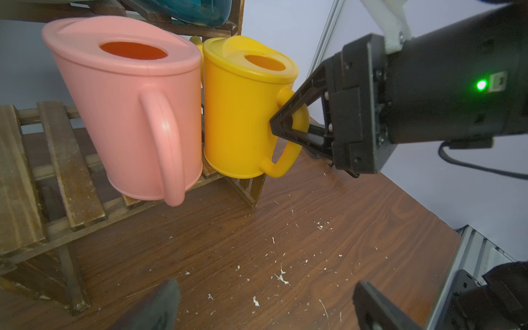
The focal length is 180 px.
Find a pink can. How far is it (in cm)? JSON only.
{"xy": [129, 68], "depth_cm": 10.9}
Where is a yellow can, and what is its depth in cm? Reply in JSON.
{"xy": [248, 74], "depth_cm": 16.4}
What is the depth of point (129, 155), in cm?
14.4
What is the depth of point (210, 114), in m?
0.20
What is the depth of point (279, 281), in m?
0.32
